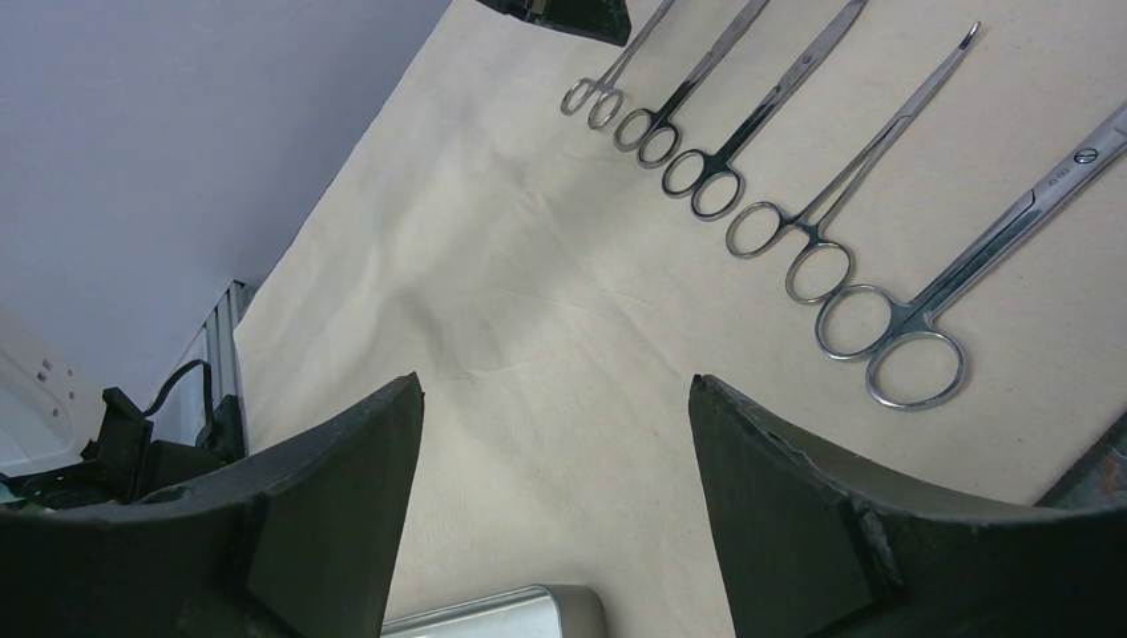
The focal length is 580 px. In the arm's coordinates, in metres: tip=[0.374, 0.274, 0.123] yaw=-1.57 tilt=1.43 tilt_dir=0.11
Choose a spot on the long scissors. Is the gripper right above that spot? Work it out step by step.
Long scissors: at (1093, 156)
Where the gripper would land: (727, 470)
Offset right in the picture ≈ 0.140 m
Offset up in the picture ≈ 0.078 m
Picture right, in the arm's axes = (cos(yaw), sin(yaw)) = (cos(-1.57), sin(-1.57)) = (0.001, -1.000)
Picture up, in the arm's axes = (-sin(yaw), cos(yaw)) = (1.000, 0.001)
Move = offset right × picture right + offset up × picture up = 0.140 × (0.001, -1.000) + 0.078 × (1.000, 0.001) = (0.078, -0.140) m
Goal = tip + move = (0.374, 0.274) + (0.078, -0.140) = (0.452, 0.134) m
Distance to move = √(0.078² + (-0.140)²) = 0.160 m
Lined up (within 0.02 m)? 0.160 ≥ 0.02, so no
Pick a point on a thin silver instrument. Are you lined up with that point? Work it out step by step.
Thin silver instrument: at (585, 87)
Where the gripper would land: (727, 470)
Offset right in the picture ≈ -0.059 m
Offset up in the picture ≈ 0.264 m
Picture right, in the arm's axes = (cos(yaw), sin(yaw)) = (cos(-1.57), sin(-1.57)) = (0.001, -1.000)
Picture up, in the arm's axes = (-sin(yaw), cos(yaw)) = (1.000, 0.001)
Move = offset right × picture right + offset up × picture up = -0.059 × (0.001, -1.000) + 0.264 × (1.000, 0.001) = (0.264, 0.059) m
Goal = tip + move = (0.374, 0.274) + (0.264, 0.059) = (0.638, 0.333) m
Distance to move = √(0.264² + 0.059²) = 0.271 m
Lined up (within 0.02 m)? 0.271 ≥ 0.02, so no
